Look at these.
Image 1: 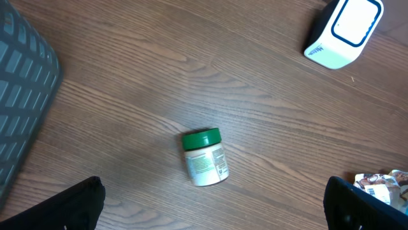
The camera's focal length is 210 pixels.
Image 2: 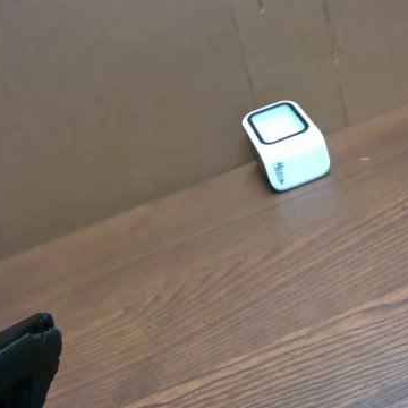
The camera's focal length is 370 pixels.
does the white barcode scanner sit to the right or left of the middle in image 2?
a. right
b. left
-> a.
